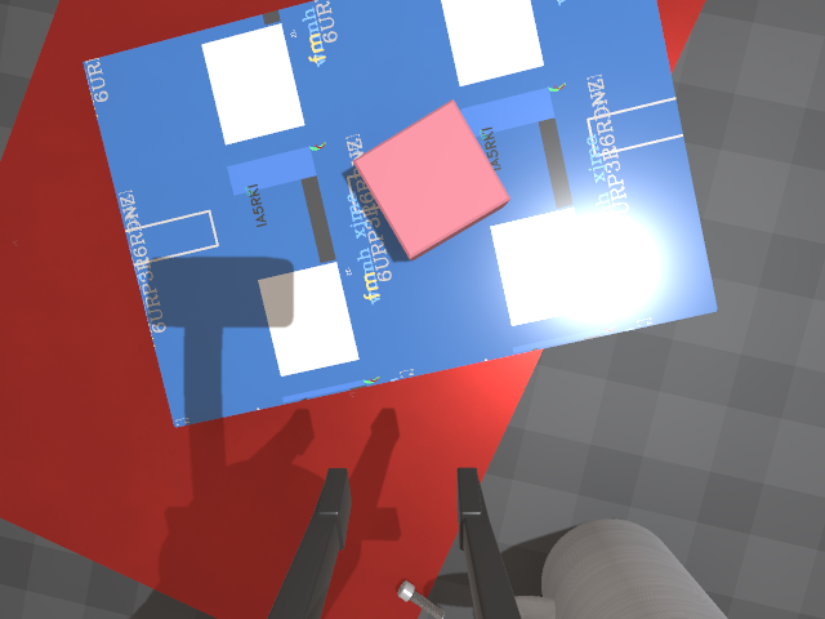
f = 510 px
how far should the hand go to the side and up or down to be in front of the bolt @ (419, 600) 0.005 m right, then 0.118 m down
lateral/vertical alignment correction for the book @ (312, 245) 0.044 m left, then 0.040 m up
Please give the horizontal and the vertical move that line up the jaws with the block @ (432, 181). 0.008 m right, then 0.073 m up
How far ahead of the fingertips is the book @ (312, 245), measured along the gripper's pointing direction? 0.099 m
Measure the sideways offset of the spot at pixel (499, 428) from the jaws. 0.043 m right
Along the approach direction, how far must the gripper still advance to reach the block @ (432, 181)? 0.085 m
